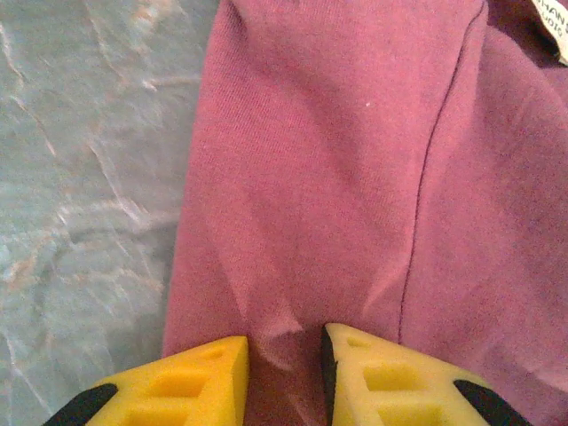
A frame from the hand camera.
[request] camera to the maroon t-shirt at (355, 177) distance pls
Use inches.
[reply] 3.8
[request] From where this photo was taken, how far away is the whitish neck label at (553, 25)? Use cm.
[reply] 11.2
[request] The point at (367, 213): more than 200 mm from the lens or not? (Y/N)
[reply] N.
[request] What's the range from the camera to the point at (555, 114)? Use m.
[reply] 0.109
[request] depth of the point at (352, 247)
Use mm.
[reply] 94
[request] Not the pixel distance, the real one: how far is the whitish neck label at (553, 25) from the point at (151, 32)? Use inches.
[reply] 5.0
